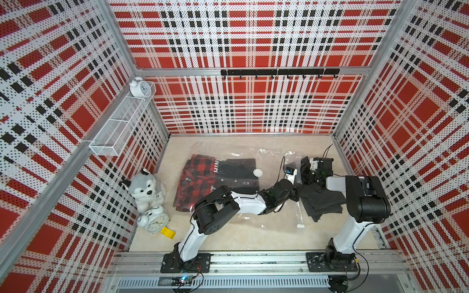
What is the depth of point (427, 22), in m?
0.66
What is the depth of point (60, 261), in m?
0.55
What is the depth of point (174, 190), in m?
0.96
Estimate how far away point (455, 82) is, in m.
0.57
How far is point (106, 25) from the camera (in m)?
0.74
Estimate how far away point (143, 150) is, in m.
1.01
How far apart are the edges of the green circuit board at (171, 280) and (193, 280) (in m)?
0.10
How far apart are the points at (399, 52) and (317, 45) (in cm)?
34.2
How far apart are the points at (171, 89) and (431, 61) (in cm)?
114.4
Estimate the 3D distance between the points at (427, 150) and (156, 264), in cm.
115.2
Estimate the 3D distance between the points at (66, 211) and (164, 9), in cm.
82.2
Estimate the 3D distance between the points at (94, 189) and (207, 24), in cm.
80.5
